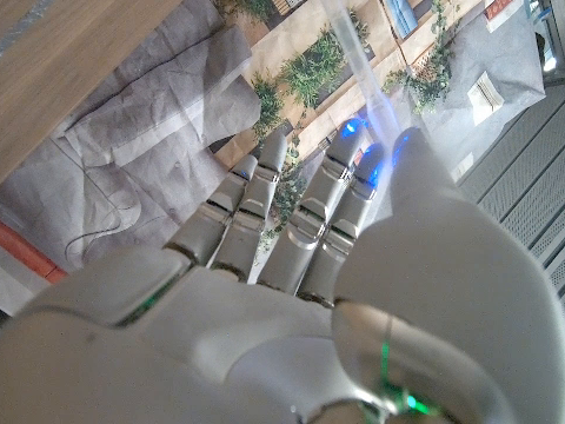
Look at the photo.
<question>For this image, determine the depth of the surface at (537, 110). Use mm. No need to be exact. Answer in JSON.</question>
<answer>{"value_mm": 1770}</answer>
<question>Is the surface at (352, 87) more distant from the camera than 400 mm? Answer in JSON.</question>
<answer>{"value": true}</answer>
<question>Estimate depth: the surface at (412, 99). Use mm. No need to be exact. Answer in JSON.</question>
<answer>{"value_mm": 730}</answer>
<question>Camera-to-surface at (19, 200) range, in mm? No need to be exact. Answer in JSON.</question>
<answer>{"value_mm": 574}</answer>
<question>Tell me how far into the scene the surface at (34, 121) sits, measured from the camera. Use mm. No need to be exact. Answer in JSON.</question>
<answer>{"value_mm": 485}</answer>
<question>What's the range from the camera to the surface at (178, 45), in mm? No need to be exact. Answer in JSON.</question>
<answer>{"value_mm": 599}</answer>
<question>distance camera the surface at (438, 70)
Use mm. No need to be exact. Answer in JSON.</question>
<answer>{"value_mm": 741}</answer>
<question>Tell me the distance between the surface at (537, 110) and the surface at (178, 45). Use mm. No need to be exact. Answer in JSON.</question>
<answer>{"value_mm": 2332}</answer>
